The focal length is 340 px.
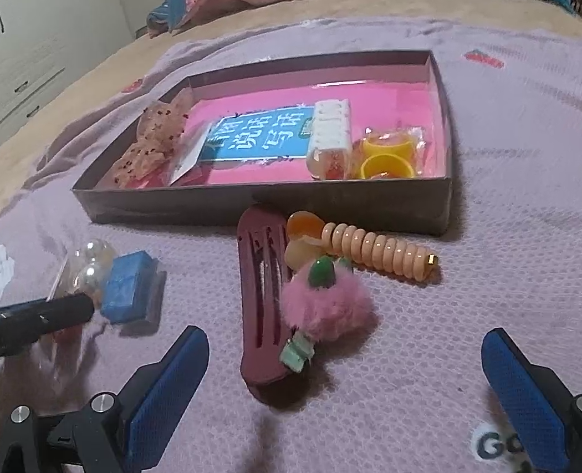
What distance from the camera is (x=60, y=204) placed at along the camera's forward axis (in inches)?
12.95

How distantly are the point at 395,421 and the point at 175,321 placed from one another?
5.04 inches

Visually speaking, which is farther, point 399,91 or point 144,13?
point 144,13

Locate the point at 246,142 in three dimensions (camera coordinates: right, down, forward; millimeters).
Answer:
(-41, -83, 294)

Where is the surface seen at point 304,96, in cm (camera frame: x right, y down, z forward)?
(1.0, -14.8, 34.2)

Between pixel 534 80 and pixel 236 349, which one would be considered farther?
pixel 534 80

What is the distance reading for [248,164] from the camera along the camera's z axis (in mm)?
271

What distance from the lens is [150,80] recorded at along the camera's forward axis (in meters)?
0.524

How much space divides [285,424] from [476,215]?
0.503ft

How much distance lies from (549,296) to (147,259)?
0.228 meters

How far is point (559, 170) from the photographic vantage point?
0.592 ft

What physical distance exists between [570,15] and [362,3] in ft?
1.987

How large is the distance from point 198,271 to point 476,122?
0.792 feet

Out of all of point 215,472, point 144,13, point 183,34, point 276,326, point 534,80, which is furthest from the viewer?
point 144,13

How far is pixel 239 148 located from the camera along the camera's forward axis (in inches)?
11.47

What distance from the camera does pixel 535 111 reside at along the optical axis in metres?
0.234

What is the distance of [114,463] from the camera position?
0.168 feet

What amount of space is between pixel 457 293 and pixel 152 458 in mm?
146

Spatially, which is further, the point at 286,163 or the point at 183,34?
the point at 183,34

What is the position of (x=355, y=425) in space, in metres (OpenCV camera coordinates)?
(0.024, 0.078, 0.124)

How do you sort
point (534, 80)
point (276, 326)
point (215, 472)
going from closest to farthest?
point (215, 472)
point (276, 326)
point (534, 80)

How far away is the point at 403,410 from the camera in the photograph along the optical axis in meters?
0.122

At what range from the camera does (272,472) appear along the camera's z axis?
4.64 inches
